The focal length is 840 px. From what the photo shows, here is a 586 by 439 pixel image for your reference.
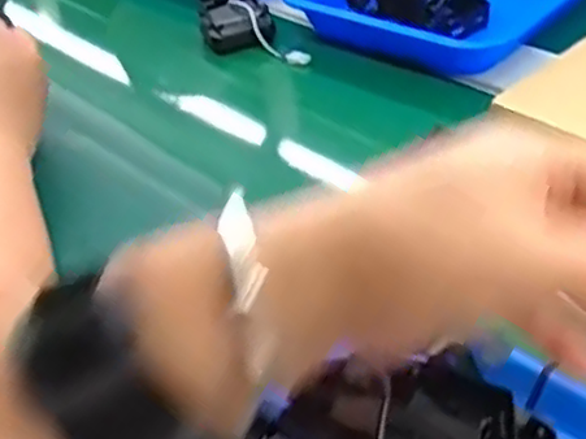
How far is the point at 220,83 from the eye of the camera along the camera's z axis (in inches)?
58.99

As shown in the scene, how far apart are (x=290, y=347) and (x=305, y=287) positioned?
0.018 meters

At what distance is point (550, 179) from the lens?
0.803 feet

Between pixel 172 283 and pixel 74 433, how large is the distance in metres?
0.048

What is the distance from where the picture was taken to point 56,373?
224mm

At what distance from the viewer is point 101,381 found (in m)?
0.227

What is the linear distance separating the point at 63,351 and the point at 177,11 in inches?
47.85

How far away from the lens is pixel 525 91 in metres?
0.713

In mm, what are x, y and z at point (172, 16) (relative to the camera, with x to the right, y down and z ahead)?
(-199, -335, 1386)

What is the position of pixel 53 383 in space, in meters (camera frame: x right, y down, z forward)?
(-0.063, 0.044, 0.225)

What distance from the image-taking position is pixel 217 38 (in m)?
0.877

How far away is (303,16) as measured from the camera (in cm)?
89.4

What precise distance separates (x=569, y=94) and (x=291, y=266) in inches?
21.64

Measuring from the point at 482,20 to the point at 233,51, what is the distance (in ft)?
0.848

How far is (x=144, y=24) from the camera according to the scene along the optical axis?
1.408m

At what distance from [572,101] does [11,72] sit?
45.5 cm

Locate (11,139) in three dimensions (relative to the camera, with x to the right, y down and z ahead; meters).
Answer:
(-0.210, -0.059, 0.628)

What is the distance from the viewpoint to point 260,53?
89.6 centimetres
